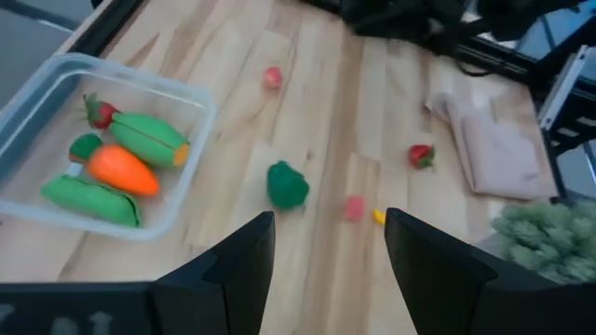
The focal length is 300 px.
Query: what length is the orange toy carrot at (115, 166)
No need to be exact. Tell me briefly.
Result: About 9 centimeters, I think.
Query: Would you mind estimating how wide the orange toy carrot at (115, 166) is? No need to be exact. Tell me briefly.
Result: Approximately 4 centimeters.
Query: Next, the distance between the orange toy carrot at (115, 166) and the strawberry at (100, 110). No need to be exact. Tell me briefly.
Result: Roughly 8 centimeters in a straight line.
